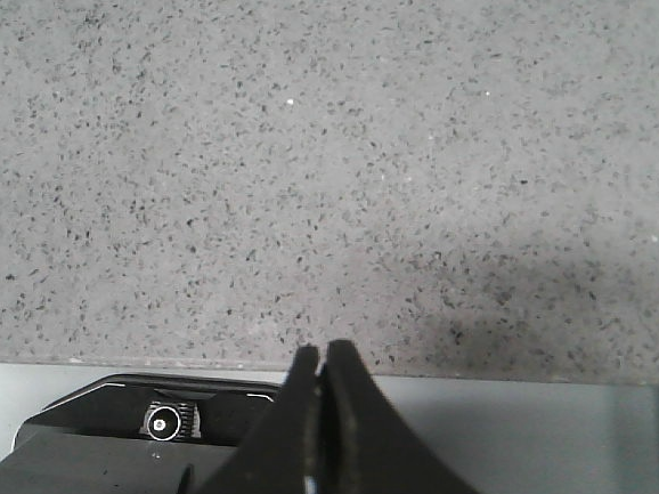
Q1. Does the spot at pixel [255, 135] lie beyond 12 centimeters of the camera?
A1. Yep.

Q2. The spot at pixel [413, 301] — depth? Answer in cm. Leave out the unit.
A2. 21.2

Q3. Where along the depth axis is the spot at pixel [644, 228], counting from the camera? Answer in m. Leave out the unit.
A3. 0.215

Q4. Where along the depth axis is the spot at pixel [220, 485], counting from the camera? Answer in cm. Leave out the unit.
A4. 6.8

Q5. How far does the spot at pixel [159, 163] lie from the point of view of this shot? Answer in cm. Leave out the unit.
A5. 22.7

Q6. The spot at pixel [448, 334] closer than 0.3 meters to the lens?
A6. Yep.

